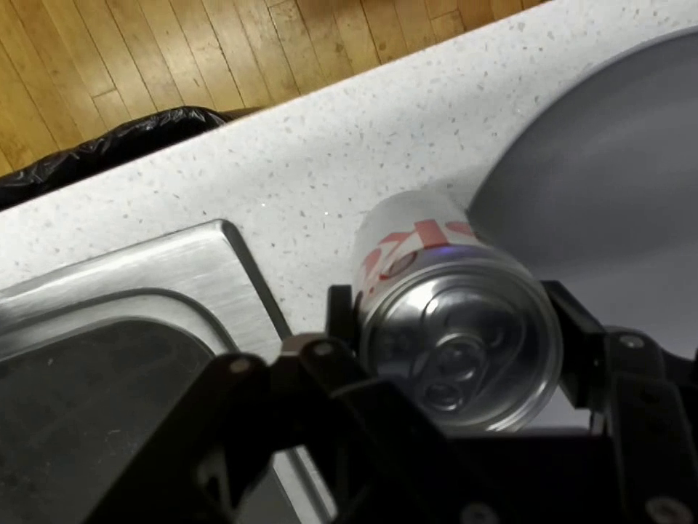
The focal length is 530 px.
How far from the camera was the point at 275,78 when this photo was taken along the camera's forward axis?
110.3 cm

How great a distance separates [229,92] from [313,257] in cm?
92.5

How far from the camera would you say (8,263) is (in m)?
0.29

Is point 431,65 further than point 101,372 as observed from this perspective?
No

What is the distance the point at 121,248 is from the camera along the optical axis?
288mm

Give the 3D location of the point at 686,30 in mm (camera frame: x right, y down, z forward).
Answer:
(149, -102, 234)

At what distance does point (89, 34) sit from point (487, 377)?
1.19 meters

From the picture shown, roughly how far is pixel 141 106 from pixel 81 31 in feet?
0.59

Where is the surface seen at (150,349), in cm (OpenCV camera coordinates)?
(-11.8, 5.2, 31.6)

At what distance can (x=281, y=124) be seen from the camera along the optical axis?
0.27 meters

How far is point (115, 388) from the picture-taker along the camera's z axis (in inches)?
12.92

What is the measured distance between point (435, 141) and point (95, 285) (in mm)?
200

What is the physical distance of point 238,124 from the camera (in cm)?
26.5

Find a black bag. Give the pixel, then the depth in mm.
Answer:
(89,159), 619 mm

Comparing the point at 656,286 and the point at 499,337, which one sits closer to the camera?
the point at 499,337

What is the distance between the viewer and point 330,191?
0.28 m

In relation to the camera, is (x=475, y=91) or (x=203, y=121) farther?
(x=203, y=121)

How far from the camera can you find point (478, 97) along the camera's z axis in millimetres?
260
